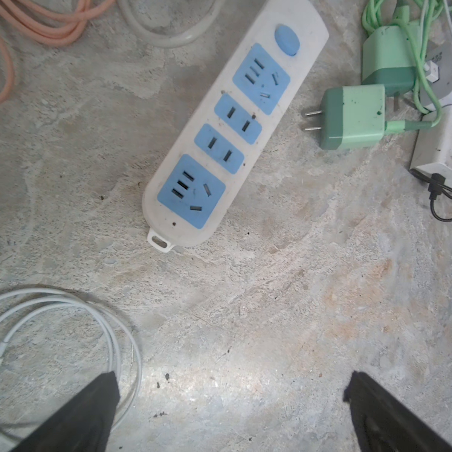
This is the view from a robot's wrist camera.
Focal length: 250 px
Q: How far ahead, along the approach direction, is the mint green plug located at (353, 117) from the gripper fingers in centimeters?
A: 15.3 cm.
Q: Please tell me if, in the camera image, the end effector must shift up or down to be aimed at the blue power strip.
A: Up.
Q: Depth to the blue power strip, please. Answer in centimeters.
A: 16.6 cm.
Q: Where is the blue power strip left-right relative to the gripper fingers, and how far in centimeters?
A: Left by 0.5 cm.
Q: In the wrist-mounted camera's frame, is an up or a down shift needed to point at the mint green plug?
A: Up.
Q: Could you work out how far sideways the hand has to go to line up with the mint green plug in centimeters?
A: Right by 9.3 cm.
